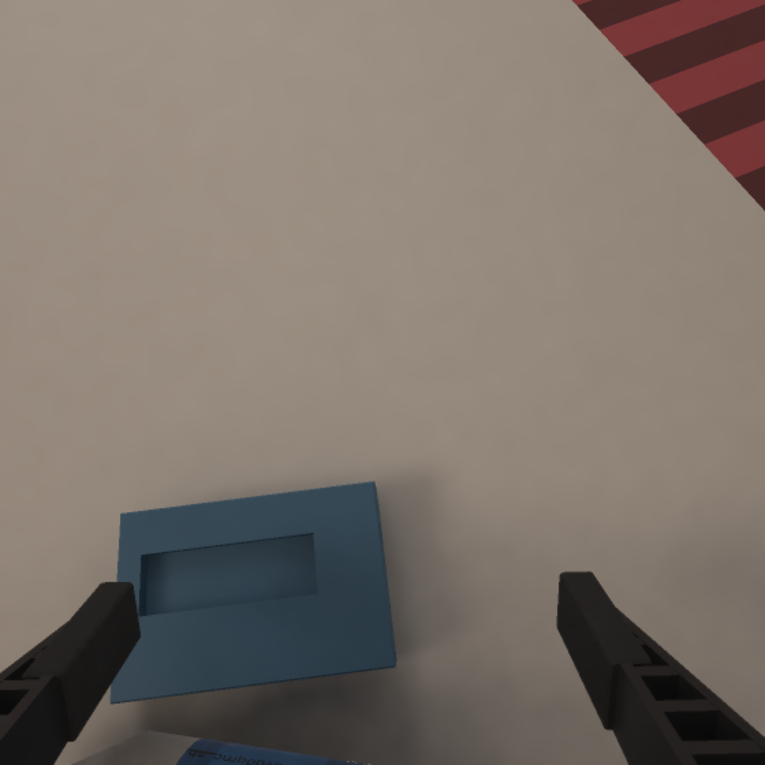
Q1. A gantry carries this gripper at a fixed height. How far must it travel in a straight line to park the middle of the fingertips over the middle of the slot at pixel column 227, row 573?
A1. 3.7 cm.

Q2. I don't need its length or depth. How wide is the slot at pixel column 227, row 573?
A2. 1.7 cm.

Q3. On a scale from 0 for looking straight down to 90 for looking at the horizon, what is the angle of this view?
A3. 21 degrees.

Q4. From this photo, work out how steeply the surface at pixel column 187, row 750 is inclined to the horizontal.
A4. 81 degrees.

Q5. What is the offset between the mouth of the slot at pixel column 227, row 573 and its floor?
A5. 0.4 cm.

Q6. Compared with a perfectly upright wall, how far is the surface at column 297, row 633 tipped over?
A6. 90 degrees.

